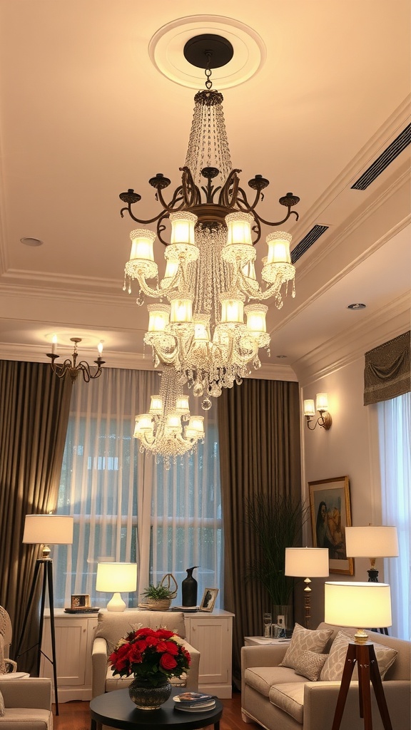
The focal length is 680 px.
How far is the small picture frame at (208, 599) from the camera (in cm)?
681.1
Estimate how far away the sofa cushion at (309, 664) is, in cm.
505.9
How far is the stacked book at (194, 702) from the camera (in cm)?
421.5
